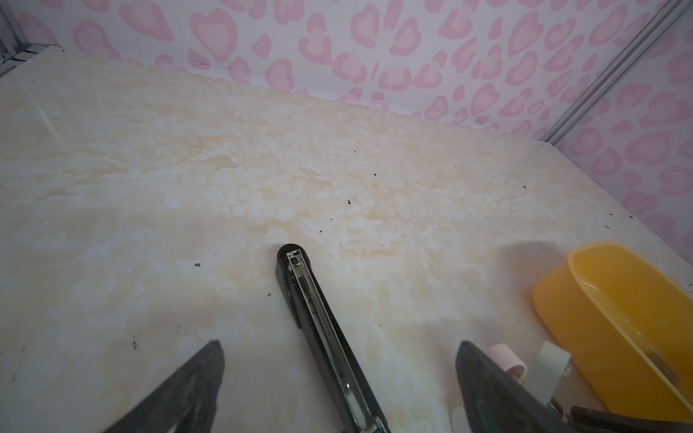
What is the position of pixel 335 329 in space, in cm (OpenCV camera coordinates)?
(-0.2, 8.2, 18.9)

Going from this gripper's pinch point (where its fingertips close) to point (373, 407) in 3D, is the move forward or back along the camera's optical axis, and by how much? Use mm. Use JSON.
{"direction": "forward", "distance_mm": 70}

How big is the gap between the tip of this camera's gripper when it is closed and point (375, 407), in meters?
0.103

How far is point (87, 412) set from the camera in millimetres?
147

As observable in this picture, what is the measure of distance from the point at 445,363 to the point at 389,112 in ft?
1.538

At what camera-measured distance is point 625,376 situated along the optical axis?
8.40 inches

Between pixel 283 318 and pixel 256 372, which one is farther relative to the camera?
pixel 283 318

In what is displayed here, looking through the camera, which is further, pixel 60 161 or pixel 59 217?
pixel 60 161

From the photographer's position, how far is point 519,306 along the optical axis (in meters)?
0.288

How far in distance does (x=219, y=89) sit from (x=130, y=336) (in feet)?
1.243

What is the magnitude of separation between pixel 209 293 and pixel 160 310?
0.114ft

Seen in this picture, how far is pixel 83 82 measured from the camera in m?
0.336

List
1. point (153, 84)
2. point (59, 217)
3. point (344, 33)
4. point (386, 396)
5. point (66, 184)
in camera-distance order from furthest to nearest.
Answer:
1. point (344, 33)
2. point (153, 84)
3. point (66, 184)
4. point (59, 217)
5. point (386, 396)

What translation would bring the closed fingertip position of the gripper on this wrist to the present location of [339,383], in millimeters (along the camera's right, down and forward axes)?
(2, 57, 74)

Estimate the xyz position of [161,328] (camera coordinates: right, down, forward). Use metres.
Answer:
(-0.133, 0.080, 0.183)

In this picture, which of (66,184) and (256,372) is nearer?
(256,372)

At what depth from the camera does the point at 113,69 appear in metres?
0.374

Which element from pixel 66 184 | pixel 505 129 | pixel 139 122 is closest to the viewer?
pixel 66 184

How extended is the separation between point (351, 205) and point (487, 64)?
49.9cm

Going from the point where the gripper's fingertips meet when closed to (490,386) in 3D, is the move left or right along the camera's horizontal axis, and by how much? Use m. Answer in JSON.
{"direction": "right", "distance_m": 0.047}

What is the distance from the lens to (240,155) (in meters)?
0.327

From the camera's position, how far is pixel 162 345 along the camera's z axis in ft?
0.581

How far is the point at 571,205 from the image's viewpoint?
1.604 ft

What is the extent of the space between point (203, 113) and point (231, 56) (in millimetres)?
159

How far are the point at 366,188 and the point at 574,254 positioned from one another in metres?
0.252

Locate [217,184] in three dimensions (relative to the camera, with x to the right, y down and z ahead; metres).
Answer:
(-0.140, -0.035, 0.284)

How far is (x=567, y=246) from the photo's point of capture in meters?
0.394
